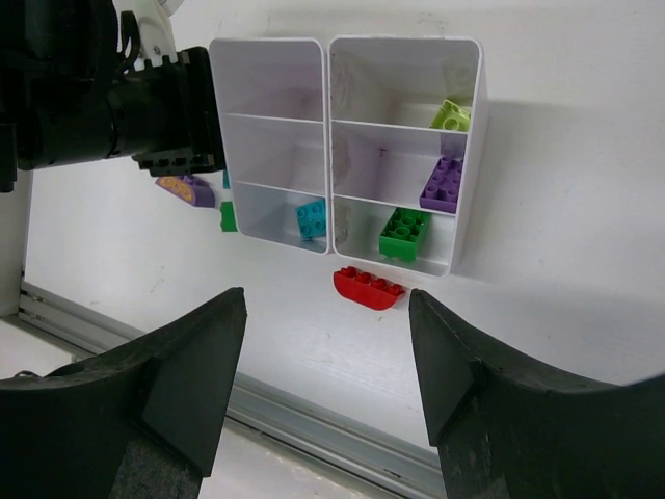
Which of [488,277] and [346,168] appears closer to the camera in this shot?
[346,168]

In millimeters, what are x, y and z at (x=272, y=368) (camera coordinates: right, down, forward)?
(-75, 132, 443)

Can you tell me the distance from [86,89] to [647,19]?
1.293 ft

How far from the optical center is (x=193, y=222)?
47.8cm

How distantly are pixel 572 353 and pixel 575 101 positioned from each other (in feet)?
0.665

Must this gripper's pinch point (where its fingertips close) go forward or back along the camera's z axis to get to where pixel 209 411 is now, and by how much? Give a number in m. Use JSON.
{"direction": "back", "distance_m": 0.039}

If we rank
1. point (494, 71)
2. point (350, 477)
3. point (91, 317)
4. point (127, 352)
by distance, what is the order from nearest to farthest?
1. point (127, 352)
2. point (494, 71)
3. point (350, 477)
4. point (91, 317)

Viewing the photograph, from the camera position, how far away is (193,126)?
1.061 ft

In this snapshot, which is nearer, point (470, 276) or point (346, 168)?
point (346, 168)

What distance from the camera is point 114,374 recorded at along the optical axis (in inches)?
2.81

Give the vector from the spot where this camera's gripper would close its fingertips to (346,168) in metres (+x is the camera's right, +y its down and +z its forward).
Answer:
(0.010, -0.079, 0.169)

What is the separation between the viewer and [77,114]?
24.8 cm

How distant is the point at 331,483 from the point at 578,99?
0.419m

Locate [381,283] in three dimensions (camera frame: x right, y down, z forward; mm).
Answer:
(36, 33, 368)

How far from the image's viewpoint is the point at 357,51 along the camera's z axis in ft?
0.882

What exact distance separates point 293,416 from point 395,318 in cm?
16.2

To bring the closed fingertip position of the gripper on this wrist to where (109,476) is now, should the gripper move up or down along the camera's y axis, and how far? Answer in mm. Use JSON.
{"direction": "down", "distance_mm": 20}

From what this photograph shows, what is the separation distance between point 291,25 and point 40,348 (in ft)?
1.876

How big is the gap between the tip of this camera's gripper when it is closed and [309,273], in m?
0.273

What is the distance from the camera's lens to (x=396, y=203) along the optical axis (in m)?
0.376

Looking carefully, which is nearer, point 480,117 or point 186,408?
point 186,408

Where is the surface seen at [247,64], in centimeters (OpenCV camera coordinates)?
(-7.4, -14.3, 31.9)

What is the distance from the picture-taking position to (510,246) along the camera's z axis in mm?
344

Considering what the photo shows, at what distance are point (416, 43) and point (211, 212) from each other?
12.12 inches

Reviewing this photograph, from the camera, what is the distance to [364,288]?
0.364 m

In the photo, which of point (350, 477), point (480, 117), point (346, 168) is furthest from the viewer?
point (350, 477)

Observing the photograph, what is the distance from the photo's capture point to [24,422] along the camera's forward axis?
50 millimetres
